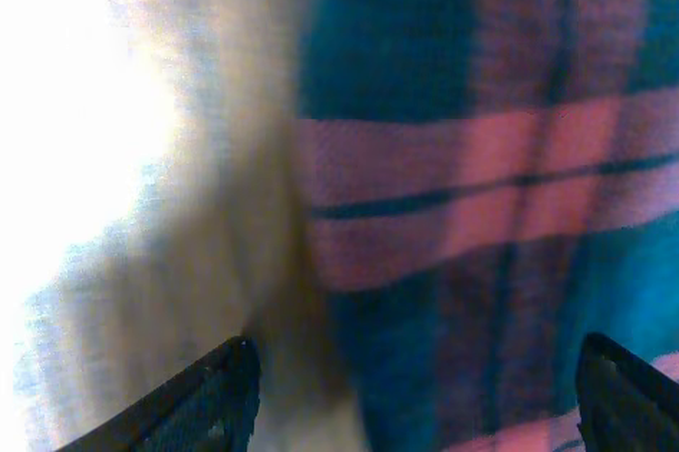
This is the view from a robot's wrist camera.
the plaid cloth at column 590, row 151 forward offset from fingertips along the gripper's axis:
1 centimetre
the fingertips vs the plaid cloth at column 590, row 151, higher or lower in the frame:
lower
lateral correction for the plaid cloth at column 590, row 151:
right
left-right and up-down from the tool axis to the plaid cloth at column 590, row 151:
right 0.035 m, then up 0.042 m
